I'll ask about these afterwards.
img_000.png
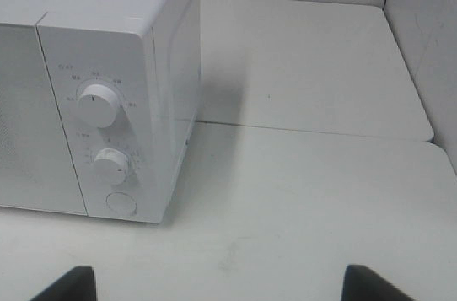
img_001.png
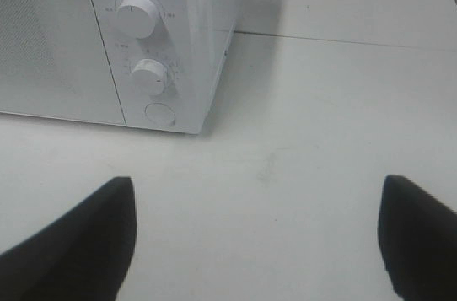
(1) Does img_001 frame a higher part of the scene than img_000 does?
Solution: no
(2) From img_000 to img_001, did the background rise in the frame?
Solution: yes
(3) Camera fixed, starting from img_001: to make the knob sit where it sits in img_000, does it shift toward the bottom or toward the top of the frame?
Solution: toward the bottom
